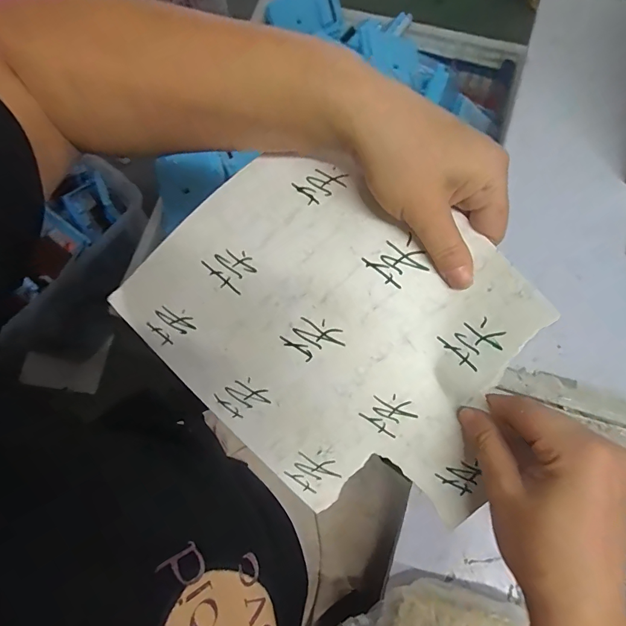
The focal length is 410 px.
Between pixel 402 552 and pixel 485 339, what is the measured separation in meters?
0.249

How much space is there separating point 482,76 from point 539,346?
2.716 ft

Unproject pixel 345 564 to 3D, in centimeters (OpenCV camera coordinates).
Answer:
(3.7, 28.7, 43.4)

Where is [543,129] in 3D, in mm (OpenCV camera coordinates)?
(292, -226, 519)

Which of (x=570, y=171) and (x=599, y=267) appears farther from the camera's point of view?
(x=570, y=171)

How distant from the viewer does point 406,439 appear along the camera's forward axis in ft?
0.872

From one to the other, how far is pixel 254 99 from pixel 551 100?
1.558ft

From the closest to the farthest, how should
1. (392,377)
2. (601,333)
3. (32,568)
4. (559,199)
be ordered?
(392,377), (32,568), (601,333), (559,199)

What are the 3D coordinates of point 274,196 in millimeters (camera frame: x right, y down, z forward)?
(-24, -77, 291)

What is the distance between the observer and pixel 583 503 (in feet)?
0.564

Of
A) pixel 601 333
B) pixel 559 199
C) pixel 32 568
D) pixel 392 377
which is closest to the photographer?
pixel 392 377

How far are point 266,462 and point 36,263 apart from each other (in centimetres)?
89.7

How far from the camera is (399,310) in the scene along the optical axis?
26.7 cm

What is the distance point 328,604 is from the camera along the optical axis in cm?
41.7

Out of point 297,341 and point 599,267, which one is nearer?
point 297,341

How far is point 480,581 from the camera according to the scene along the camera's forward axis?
351 millimetres

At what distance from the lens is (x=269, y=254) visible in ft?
0.928

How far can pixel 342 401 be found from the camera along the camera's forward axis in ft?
0.901

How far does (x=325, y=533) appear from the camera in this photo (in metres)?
0.436

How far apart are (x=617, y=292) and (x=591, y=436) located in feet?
1.121

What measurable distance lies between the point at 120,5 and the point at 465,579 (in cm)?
49.5

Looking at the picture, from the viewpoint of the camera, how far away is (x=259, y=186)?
29.7 cm

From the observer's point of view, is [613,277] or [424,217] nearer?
[424,217]
